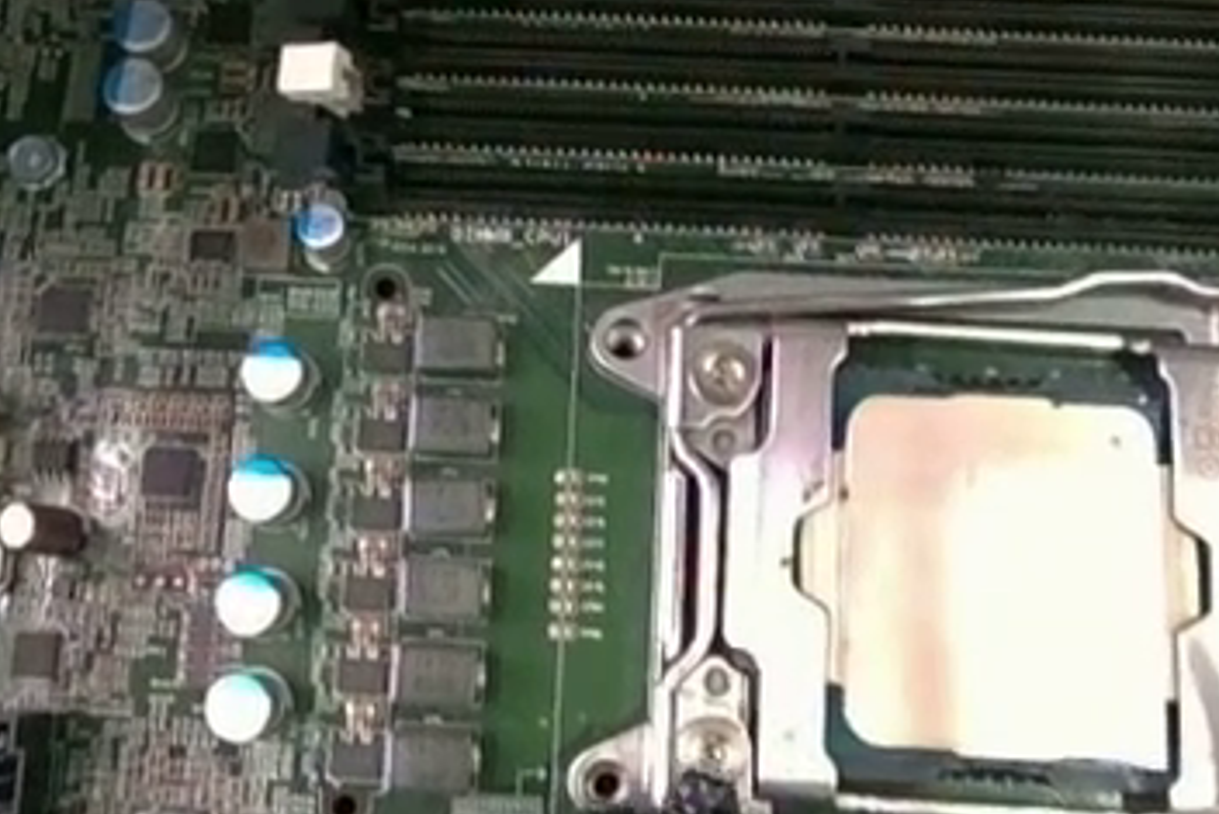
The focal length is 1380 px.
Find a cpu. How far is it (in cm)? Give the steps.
Location: (992, 549)
Endpoints: (796, 568), (1180, 585)
Apparent size = √((1180 - 796)² + (585 - 568)²) = 384 px
True size ≈ 4.8 cm
Depth = focal length × true size / apparent size = 1380 × 4.8 / 384 = 17.2 cm
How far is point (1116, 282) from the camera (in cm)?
18.1
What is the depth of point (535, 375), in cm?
18.2
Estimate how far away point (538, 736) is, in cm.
17.2
